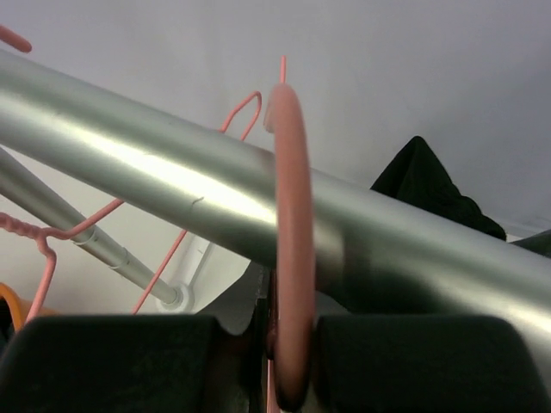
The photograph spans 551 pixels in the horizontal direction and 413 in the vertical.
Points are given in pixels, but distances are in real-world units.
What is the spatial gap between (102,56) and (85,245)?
404 mm

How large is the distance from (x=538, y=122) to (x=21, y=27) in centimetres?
76.5

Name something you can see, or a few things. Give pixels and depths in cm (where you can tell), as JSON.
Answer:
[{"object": "rail", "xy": [129, 155], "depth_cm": 9.2}, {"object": "pink hanger", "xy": [291, 215]}]

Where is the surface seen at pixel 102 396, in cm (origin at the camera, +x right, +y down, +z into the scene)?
(-1.6, 1.6, 2.9)

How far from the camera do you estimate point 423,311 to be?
0.085 meters

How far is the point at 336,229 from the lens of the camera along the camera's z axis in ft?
0.285

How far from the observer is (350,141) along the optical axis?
54.6 centimetres

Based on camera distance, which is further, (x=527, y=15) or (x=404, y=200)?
(x=527, y=15)

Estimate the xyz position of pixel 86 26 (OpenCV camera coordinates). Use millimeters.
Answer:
(-282, -269, 487)

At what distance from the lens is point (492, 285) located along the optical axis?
81 mm

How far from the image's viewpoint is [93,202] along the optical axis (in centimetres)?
63.9

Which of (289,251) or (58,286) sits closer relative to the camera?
(289,251)

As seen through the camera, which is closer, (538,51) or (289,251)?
(289,251)

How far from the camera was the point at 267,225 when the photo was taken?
8.8 centimetres

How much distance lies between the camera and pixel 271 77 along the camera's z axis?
47.5cm

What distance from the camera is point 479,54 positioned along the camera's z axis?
35.3 cm

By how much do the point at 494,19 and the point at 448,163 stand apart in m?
0.236

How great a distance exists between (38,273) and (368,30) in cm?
64.2
